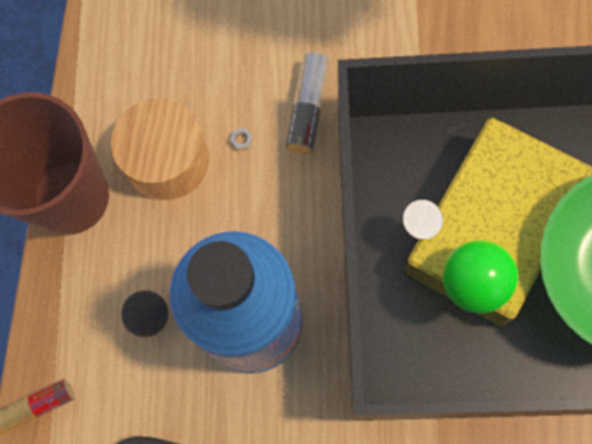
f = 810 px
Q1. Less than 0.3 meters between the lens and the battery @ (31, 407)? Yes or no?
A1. No

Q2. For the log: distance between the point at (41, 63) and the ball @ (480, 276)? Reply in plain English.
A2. approx 1.265 meters

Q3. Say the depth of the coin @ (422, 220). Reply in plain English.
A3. Close to 0.469 meters.

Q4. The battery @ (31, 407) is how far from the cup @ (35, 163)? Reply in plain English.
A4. 0.154 meters or so.

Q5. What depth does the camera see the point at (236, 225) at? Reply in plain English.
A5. Roughly 0.520 meters.

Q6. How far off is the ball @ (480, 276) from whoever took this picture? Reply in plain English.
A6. Close to 0.422 meters.

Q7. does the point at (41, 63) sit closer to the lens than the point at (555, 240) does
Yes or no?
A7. No

